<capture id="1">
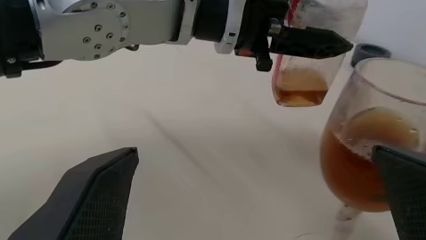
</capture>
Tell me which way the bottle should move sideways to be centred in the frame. Left
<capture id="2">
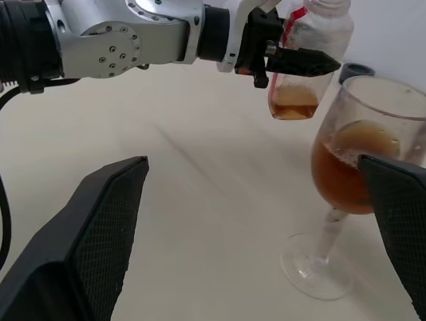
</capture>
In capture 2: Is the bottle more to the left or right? Right
